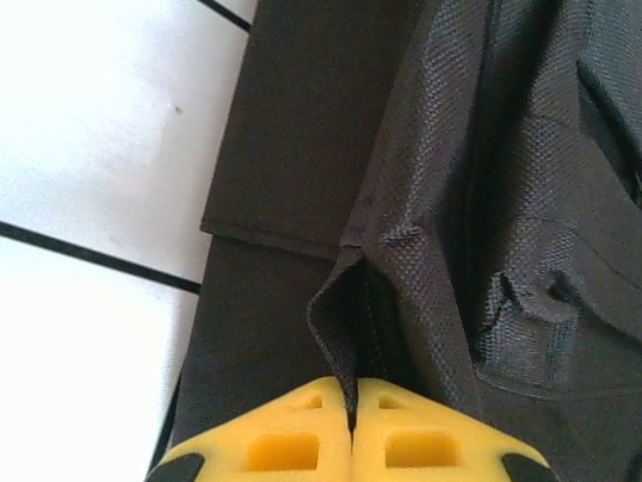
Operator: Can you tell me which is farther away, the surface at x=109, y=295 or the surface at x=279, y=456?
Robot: The surface at x=109, y=295, by depth.
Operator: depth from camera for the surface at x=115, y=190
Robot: Roughly 15 centimeters from the viewpoint.
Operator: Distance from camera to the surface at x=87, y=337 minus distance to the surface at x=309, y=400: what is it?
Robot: The surface at x=87, y=337 sits 7 centimeters further back.
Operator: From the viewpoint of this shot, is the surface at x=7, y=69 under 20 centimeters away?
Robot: Yes
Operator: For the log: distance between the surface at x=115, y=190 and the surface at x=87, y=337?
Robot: Around 5 centimeters, point to point.
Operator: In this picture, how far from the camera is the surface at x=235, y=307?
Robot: Somewhere near 16 centimeters.
